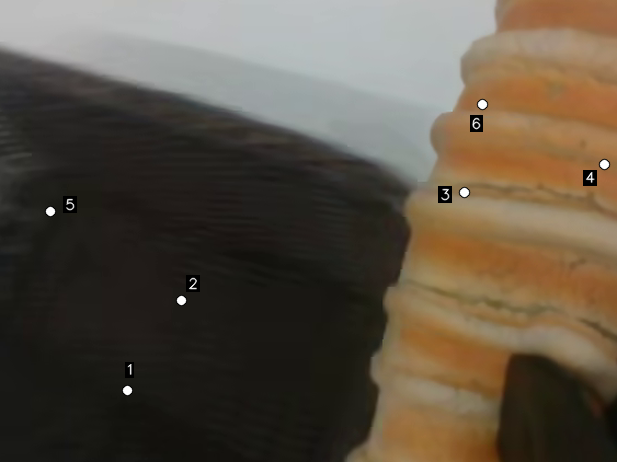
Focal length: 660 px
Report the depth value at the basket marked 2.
34.8 cm.
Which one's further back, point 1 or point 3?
Point 1.
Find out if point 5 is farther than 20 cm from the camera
Yep.
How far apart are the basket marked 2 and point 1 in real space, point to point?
5.3 cm.
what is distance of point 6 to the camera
14.3 cm.
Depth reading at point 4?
13.0 cm.
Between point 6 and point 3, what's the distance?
2.0 cm.
